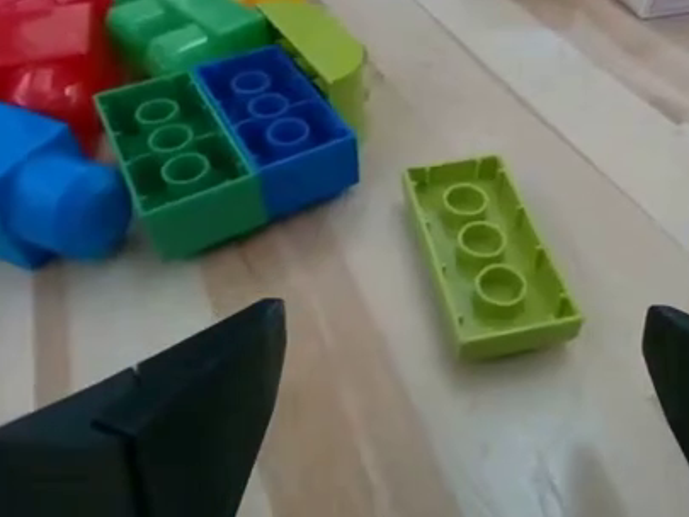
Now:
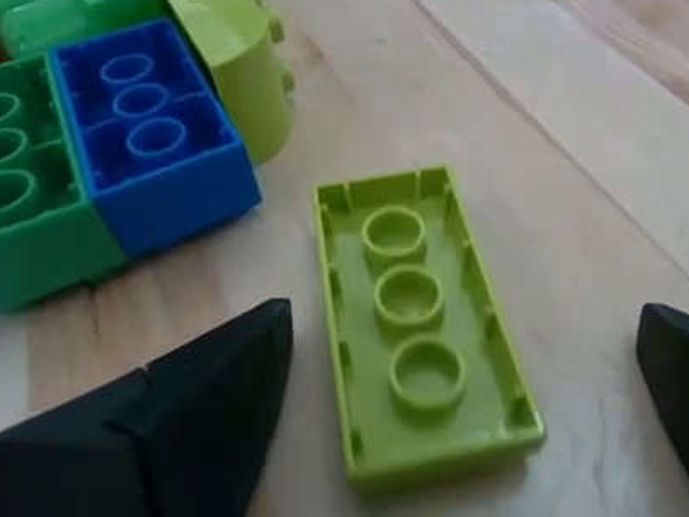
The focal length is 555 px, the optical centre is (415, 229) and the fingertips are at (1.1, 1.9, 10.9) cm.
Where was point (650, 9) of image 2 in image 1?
[634, 42]
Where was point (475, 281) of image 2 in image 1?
[526, 231]
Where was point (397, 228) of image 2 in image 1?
[466, 198]
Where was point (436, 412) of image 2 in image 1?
[510, 308]
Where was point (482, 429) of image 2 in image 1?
[538, 320]
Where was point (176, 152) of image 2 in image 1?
[304, 142]
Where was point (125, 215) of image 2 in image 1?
[276, 185]
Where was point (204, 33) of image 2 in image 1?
[318, 57]
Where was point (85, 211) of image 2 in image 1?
[252, 182]
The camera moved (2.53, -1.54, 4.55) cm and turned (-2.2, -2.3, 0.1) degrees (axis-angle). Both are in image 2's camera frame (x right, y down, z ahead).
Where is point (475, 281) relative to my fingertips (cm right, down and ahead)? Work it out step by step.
Match in image 1: (526, 231)
Lens distortion: small
Without the rotation = (526, 231) rotated by (2.2, 2.3, -0.1) degrees = (549, 209)
Disparity in x = 549 - 475 = 74 px
Pixels from centre = 549 - 415 = 134 px
Depth = (focal length * move right - pixels from centre * move ahead) / disparity = (555 * 2.53 - 134 * 4.55) / 74 = (1404.15 - 609.7) / 74 = 794.45 / 74 = 10.7 cm
Right of the camera = (x - centre x) * depth / focal length = (475 - 415) * 10.7 / 555 = 1.2 cm
Down from the camera = (y - centre y) * depth / focal length = (281 - 229) * 10.7 / 555 = 1.0 cm
Offset = (right, down, depth) - fingertips = (1.2, 1.0, 10.7) - (1.1, 1.9, 10.9) = (0.1, -0.9, -0.2) cm
Between the fingers? yes
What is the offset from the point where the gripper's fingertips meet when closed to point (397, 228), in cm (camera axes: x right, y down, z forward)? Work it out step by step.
Match in image 1: (466, 198)
Lens distortion: small
Without the rotation = (466, 198) rotated by (2.2, 2.3, -0.1) degrees = (489, 176)
Disparity in x = 489 - 397 = 92 px
Pixels from centre = 489 - 415 = 74 px
Depth = (focal length * move right - pixels from centre * move ahead) / disparity = (555 * 2.53 - 74 * 4.55) / 92 = (1404.15 - 336.7) / 92 = 1067.45 / 92 = 11.6 cm
Right of the camera = (x - centre x) * depth / focal length = (397 - 415) * 11.6 / 555 = -0.4 cm
Down from the camera = (y - centre y) * depth / focal length = (228 - 229) * 11.6 / 555 = 0.0 cm
Offset = (right, down, depth) - fingertips = (-0.4, 0.0, 11.6) - (1.1, 1.9, 10.9) = (-1.5, -1.9, 0.7) cm
Between the fingers? maybe
